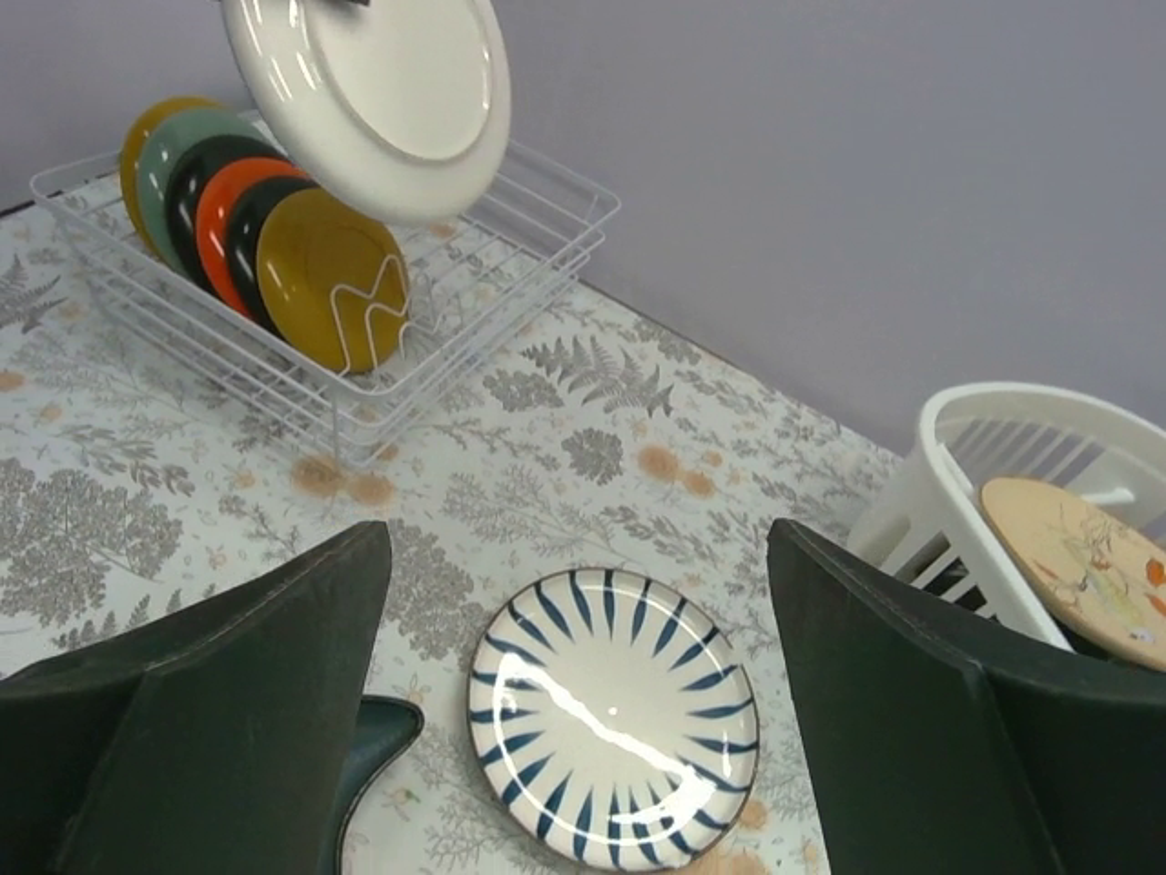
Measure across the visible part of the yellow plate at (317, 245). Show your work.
Physical size ≈ 13.0 cm
Edges: (259, 240), (401, 324)
Apparent size = √((401 − 259)² + (324 − 240)²) = 165 px
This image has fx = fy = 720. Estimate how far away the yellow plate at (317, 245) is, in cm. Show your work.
Distance from the camera = focal length × physical size / apparent size = 720 × 13.0 / 165 = 56.7 cm
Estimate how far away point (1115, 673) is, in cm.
7.1
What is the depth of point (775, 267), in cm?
70.6
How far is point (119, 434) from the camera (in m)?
0.52
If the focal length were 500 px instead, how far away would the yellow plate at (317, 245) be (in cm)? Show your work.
Distance from the camera = focal length × physical size / apparent size = 500 × 13.0 / 165 = 39.4 cm
